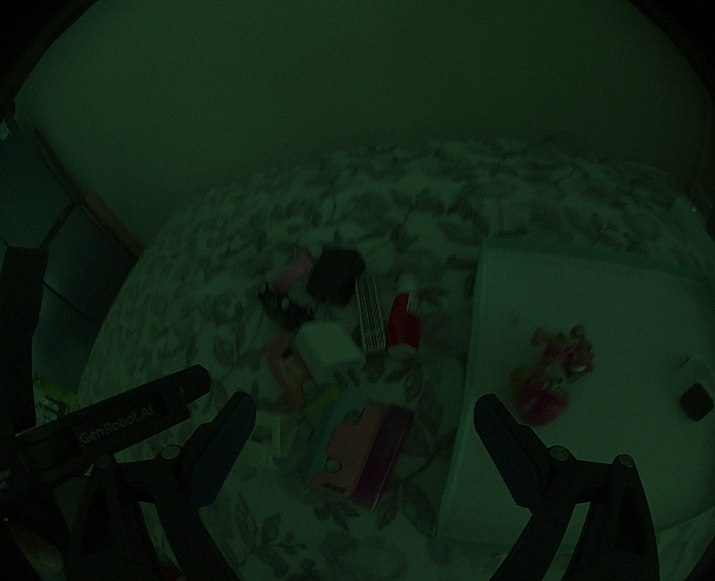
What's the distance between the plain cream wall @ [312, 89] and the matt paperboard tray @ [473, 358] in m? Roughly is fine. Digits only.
0.52
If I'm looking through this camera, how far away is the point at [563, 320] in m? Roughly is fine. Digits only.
0.18
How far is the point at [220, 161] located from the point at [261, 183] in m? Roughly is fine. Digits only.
0.22
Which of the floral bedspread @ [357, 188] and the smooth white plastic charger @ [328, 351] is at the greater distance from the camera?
floral bedspread
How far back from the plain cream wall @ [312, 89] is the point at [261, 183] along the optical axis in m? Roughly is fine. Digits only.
0.13
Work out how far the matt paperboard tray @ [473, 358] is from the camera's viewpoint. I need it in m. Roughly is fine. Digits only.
0.18
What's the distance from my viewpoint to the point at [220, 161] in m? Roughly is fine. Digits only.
0.57
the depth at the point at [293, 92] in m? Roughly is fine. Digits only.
0.39
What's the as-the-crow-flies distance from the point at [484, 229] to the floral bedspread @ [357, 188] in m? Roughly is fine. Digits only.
0.19
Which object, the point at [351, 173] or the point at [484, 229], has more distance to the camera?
point at [351, 173]
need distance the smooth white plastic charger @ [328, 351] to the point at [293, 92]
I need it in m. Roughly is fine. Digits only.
0.51
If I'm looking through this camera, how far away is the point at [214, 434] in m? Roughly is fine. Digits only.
0.07
